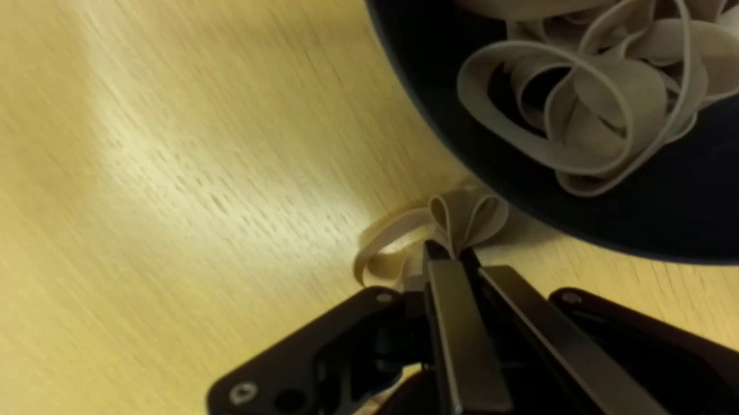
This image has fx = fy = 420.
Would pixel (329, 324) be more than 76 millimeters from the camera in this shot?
Yes
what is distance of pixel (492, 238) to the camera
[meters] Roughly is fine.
0.17
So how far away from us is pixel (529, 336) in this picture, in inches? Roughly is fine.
4
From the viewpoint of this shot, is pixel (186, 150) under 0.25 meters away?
Yes
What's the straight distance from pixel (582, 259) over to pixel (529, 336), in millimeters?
86
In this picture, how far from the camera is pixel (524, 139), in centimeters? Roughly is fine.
12
